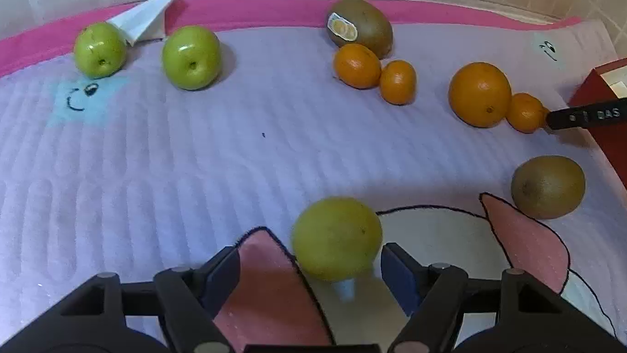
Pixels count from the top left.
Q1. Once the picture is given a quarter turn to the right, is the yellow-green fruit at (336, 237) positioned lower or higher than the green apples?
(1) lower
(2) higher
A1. (1)

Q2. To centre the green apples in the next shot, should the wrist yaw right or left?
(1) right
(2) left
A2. (2)

